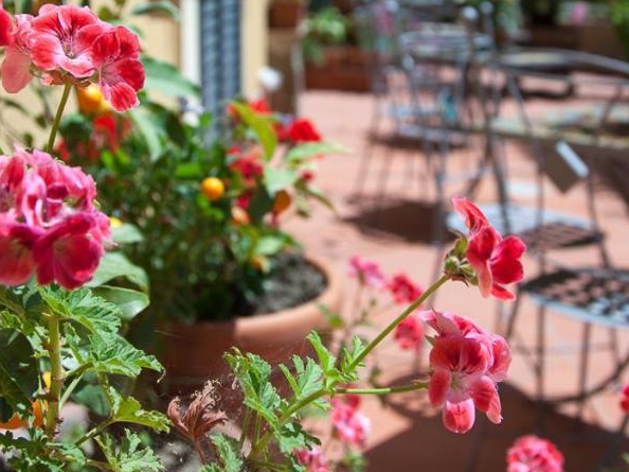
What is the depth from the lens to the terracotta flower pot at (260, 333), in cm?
167.6
